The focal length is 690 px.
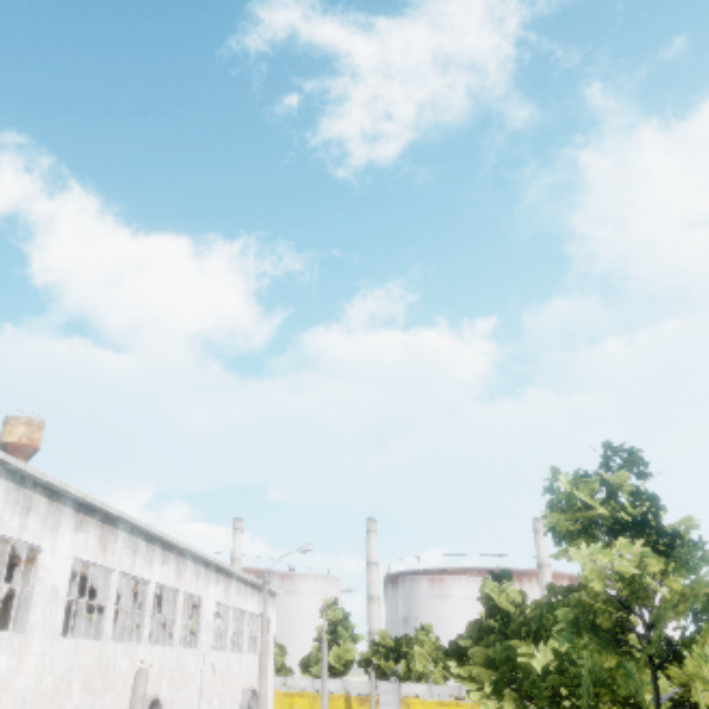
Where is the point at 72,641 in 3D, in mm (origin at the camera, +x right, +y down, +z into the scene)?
(-9990, 9989, 23516)

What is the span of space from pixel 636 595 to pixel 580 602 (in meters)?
1.35

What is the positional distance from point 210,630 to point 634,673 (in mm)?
27357

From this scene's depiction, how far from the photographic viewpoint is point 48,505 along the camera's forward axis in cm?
2220

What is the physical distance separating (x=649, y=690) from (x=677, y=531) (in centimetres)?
803

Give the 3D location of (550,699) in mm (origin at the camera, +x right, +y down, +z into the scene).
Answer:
(3771, 6923, 15191)

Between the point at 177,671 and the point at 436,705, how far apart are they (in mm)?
38426

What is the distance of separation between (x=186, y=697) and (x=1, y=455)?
21327 mm

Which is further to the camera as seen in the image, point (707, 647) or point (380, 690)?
point (380, 690)

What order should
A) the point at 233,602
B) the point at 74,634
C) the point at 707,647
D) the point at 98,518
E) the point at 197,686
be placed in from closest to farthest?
the point at 707,647
the point at 98,518
the point at 197,686
the point at 233,602
the point at 74,634

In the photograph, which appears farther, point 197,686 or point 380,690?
point 380,690

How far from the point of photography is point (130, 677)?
28208 mm

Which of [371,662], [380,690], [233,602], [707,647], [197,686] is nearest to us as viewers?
[707,647]

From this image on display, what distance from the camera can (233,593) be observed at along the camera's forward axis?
44.2 metres

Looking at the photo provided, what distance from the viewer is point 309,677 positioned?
241 ft

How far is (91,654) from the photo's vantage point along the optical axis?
24.9 metres

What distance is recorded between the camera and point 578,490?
17294 mm

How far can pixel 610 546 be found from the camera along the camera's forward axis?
17714 millimetres

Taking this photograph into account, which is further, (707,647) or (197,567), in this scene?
(197,567)

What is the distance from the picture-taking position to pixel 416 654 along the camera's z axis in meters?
74.9

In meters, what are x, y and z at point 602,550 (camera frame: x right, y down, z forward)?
(5.17, 4.20, 16.27)

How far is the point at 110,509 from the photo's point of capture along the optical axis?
25995 mm

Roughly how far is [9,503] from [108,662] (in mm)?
9734
